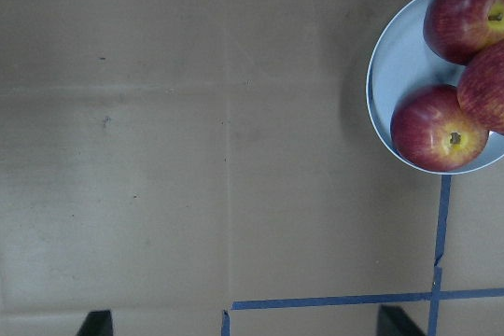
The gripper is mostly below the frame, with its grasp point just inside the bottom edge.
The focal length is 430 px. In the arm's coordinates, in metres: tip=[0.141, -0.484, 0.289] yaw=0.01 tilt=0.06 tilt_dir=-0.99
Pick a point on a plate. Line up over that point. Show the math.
Plate: pixel (404, 64)
Spot straight below the gripper: (213, 179)
Gap right in the picture: about 0.190 m
Gap up in the picture: about 0.113 m
Picture right, in the arm's axes = (cos(yaw), sin(yaw)) = (cos(0.01), sin(0.01)) = (1.000, 0.010)
Picture up, in the arm's axes = (-sin(yaw), cos(yaw)) = (-0.010, 1.000)
Move = gap right * picture right + gap up * picture up = 0.190 * (1.000, 0.010) + 0.113 * (-0.010, 1.000) = (0.189, 0.115) m
New position = tip + move = (0.141, -0.484) + (0.189, 0.115) = (0.330, -0.369) m
Distance to move = sqrt(0.189^2 + 0.115^2) = 0.221 m
Already lined up (within 0.02 m)? 0.221 >= 0.02, so no
